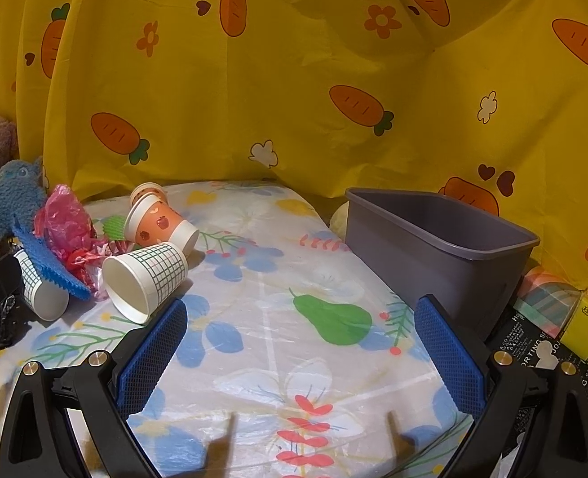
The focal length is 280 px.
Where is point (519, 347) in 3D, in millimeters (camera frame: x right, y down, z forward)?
(359, 181, 309)

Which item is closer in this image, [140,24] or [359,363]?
[359,363]

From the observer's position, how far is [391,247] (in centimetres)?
29.3

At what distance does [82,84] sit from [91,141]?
0.135 m

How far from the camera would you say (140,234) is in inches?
11.67

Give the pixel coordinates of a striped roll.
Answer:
(546,299)

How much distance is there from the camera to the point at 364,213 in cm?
33.7

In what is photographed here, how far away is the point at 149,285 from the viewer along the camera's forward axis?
0.226m

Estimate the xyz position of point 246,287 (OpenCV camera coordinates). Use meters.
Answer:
(-0.052, 0.054, 0.301)

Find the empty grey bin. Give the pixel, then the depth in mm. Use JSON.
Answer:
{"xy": [438, 245], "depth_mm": 222}

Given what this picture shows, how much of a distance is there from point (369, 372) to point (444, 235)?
0.348 m

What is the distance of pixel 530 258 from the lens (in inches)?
14.77

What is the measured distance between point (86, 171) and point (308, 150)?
1.664ft

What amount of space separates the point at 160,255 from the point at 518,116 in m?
0.592

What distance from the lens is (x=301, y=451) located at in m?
0.141

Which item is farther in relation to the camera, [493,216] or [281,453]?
[493,216]

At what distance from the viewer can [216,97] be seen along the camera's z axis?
44.6cm

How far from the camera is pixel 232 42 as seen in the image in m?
0.389

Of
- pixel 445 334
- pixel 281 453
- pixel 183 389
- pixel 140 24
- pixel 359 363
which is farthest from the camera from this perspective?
pixel 140 24
